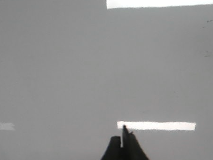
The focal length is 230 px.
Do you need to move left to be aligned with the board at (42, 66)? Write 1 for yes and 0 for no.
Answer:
1
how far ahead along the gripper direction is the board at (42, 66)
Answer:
0.261 m more.
